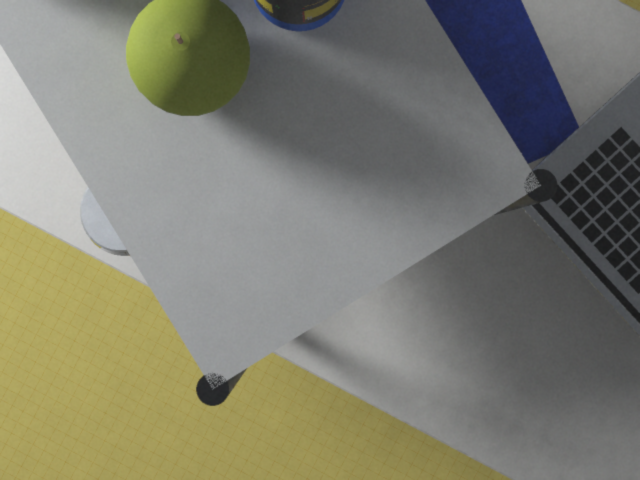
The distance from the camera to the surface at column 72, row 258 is 1865mm.
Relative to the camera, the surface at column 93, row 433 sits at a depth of 1857mm.
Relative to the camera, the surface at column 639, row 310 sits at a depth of 1074mm.
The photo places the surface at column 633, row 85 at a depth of 1080mm.
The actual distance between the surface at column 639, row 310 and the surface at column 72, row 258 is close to 1143mm.
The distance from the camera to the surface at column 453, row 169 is 499mm.
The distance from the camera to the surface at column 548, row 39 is 1093mm.
